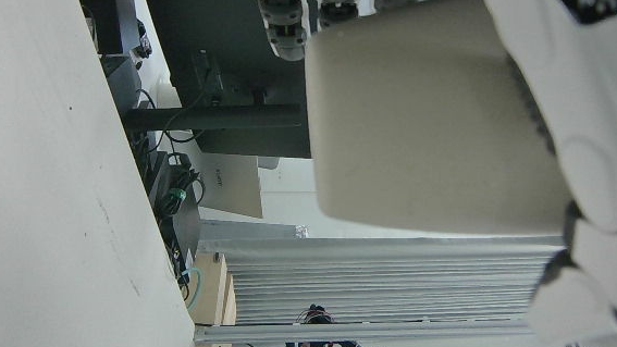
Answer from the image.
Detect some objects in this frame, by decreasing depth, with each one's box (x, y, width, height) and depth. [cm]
1. wooden board: [189, 253, 40, 71]; 129.2 cm
2. black cable: [153, 166, 46, 54]; 108.2 cm

